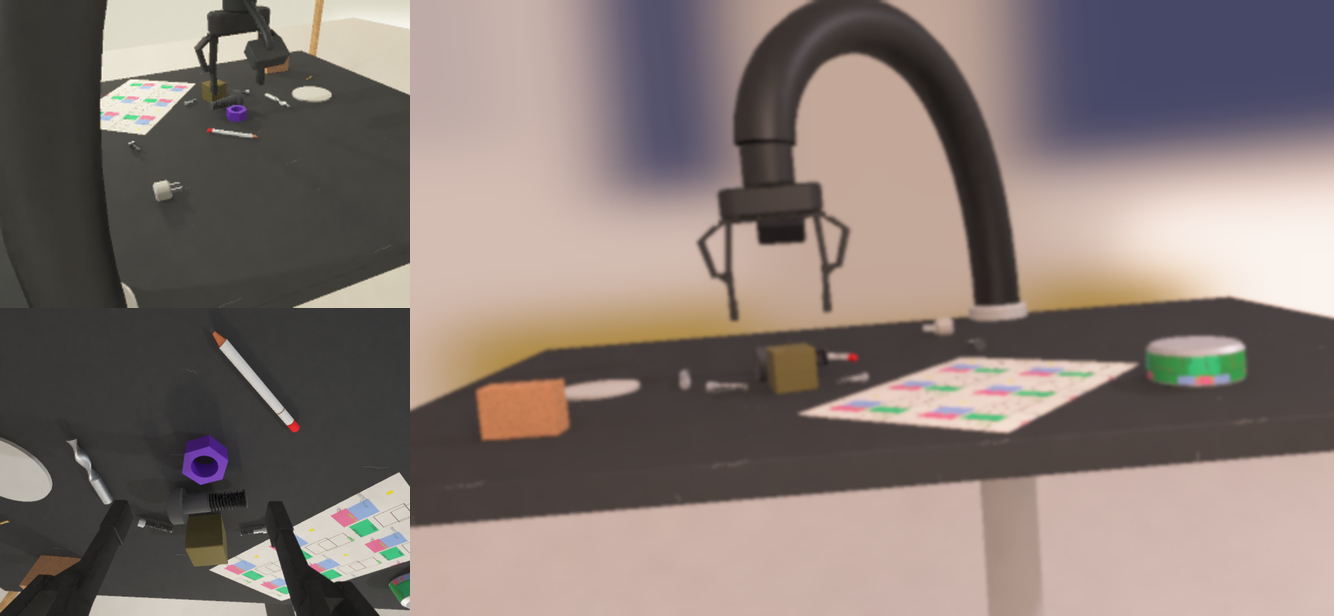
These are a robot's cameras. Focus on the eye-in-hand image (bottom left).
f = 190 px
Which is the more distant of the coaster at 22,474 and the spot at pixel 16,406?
The coaster at 22,474
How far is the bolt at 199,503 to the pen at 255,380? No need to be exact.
0.12 m
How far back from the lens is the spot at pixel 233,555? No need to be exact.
0.30 m
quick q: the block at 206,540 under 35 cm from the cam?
Yep
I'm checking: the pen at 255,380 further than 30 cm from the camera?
Nope
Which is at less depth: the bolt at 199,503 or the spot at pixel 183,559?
The bolt at 199,503
